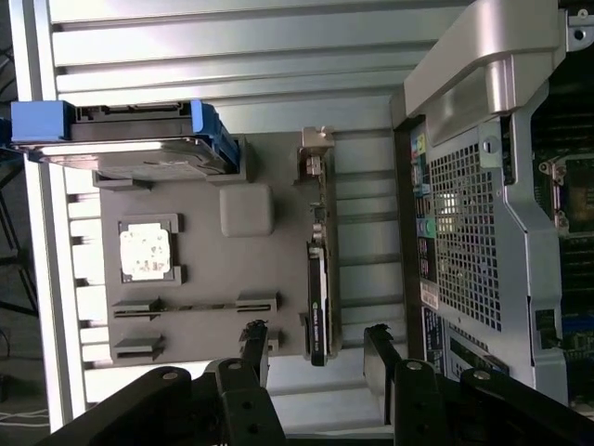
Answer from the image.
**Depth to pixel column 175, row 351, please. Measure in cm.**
about 34.2 cm

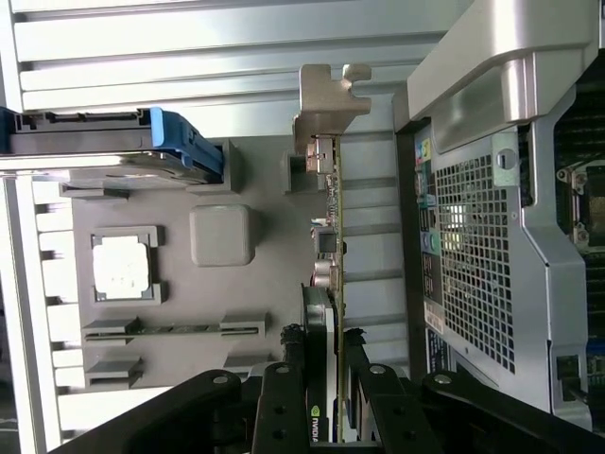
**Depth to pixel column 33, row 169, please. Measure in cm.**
about 16.9 cm

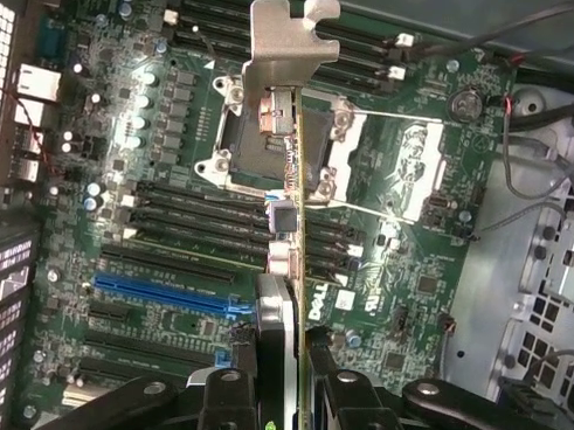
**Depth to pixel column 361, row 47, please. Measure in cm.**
about 29.8 cm

